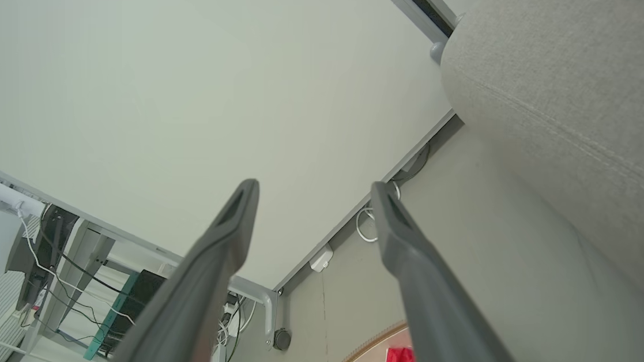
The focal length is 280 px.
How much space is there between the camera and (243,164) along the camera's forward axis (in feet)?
2.545

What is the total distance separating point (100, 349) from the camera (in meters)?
1.387

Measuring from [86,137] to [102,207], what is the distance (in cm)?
22.5

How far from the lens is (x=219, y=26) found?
0.595 meters

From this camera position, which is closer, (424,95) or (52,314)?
(424,95)

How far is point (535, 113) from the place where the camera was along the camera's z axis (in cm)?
23.8

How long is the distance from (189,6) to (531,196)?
0.792m

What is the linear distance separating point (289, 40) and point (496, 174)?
55.3 cm

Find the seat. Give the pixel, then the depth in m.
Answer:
[573,72], 0.207 m

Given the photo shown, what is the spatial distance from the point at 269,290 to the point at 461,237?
72.1cm

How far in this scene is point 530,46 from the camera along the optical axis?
25.4 cm

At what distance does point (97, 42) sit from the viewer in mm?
584

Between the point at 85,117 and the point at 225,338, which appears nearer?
the point at 85,117

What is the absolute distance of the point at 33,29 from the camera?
1.818 feet

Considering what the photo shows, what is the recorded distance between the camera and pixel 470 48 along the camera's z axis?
0.347 m

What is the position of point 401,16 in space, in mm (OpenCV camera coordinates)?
(178, -370, 620)

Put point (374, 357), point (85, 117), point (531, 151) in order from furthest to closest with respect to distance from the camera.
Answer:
point (85, 117), point (374, 357), point (531, 151)

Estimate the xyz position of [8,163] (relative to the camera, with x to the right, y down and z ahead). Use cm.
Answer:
(-84.9, -4.5, 70.5)
